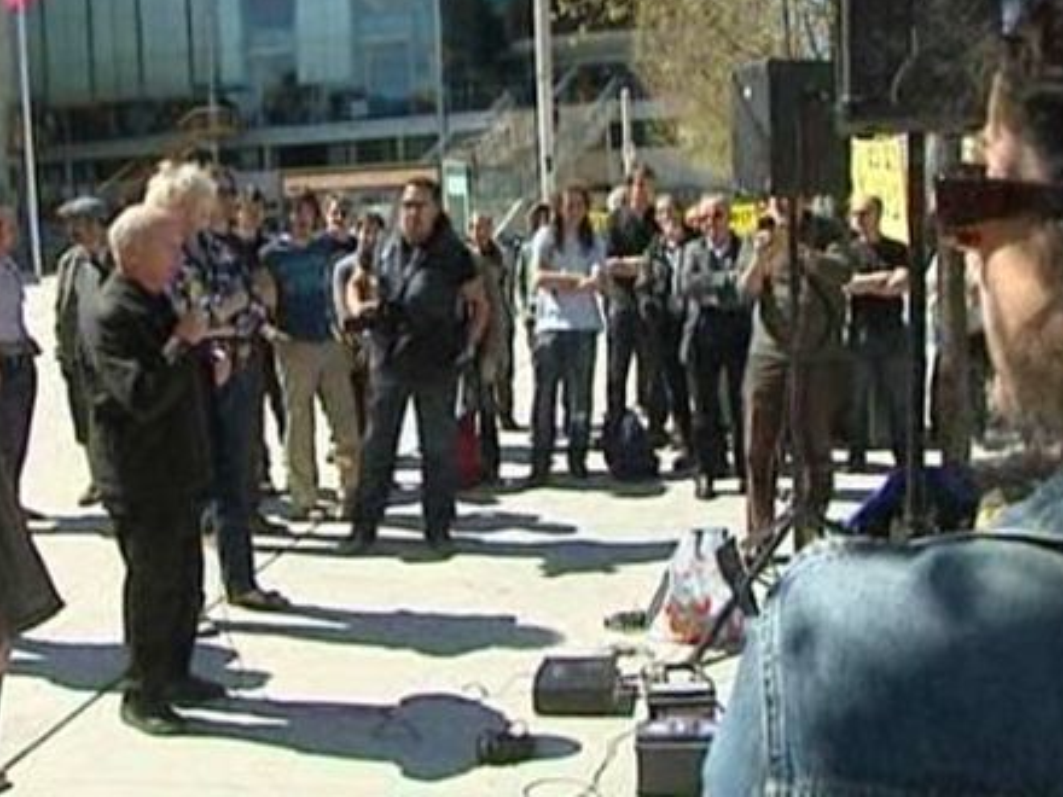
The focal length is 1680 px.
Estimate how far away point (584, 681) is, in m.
5.50
